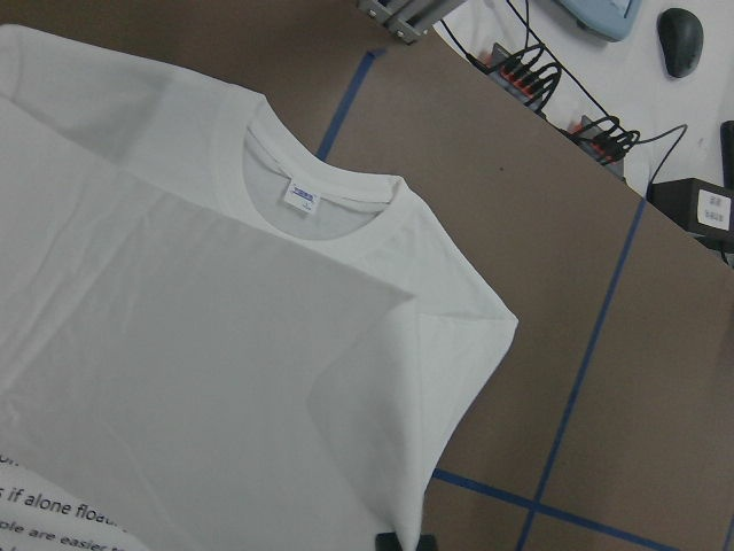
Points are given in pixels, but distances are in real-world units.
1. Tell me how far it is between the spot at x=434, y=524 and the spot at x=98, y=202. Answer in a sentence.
The vector from the spot at x=434, y=524 to the spot at x=98, y=202 has a length of 17.2 inches.
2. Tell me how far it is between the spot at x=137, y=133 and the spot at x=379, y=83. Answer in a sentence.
The vector from the spot at x=137, y=133 to the spot at x=379, y=83 has a length of 9.1 inches.
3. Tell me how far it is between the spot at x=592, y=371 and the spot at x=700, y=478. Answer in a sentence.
The vector from the spot at x=592, y=371 to the spot at x=700, y=478 has a length of 12.1 inches.
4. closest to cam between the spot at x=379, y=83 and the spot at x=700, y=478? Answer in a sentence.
Comparing how far the spot at x=379, y=83 and the spot at x=700, y=478 are from the camera, the nearer is the spot at x=379, y=83.
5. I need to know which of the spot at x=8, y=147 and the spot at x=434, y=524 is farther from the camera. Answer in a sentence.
Comparing how far the spot at x=8, y=147 and the spot at x=434, y=524 are from the camera, the farther is the spot at x=434, y=524.
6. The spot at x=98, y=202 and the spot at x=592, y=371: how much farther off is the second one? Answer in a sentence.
The extra depth of the spot at x=592, y=371 over the spot at x=98, y=202 is 11.7 inches.
